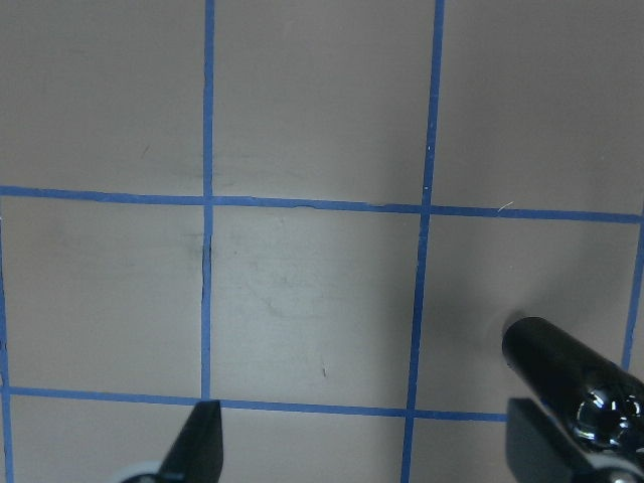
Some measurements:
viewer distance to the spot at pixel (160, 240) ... 522mm
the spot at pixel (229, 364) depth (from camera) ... 539mm
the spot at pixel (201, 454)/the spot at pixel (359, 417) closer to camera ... the spot at pixel (201, 454)
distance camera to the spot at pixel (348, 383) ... 539mm
